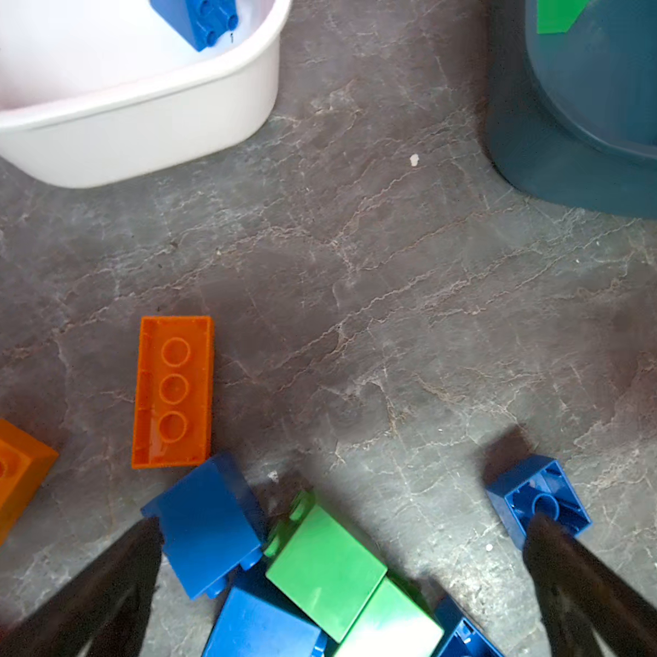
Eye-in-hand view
If you measured straight from the blue lego near (x=206, y=512) to the blue brick near (x=261, y=626) with a ruler, what would you get?
They're about 1.8 inches apart.
Grasp planning: width of the green brick near (x=323, y=569)?
About 1.8 inches, judging by the image.
How much distance separates the camera from the blue brick near (x=261, y=626)?
The blue brick near (x=261, y=626) sits about 5.6 inches away.
